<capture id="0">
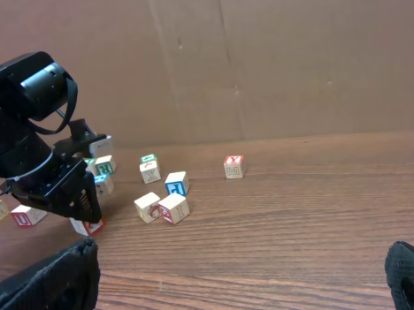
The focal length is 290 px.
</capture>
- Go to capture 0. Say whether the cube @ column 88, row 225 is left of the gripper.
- Yes
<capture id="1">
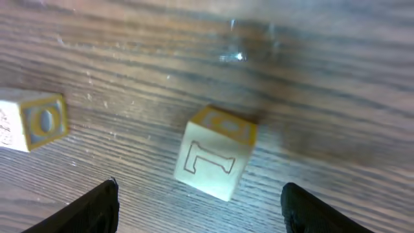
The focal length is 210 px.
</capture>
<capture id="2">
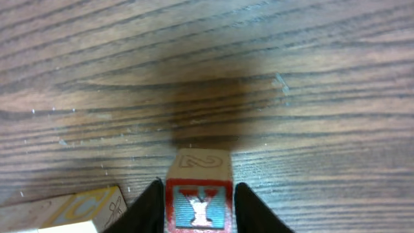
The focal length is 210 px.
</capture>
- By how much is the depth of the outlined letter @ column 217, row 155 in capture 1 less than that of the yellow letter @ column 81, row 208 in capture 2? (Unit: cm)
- 2.3 cm
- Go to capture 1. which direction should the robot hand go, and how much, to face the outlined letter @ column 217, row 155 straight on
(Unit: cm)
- Right: 0.5 cm, up: 1.8 cm
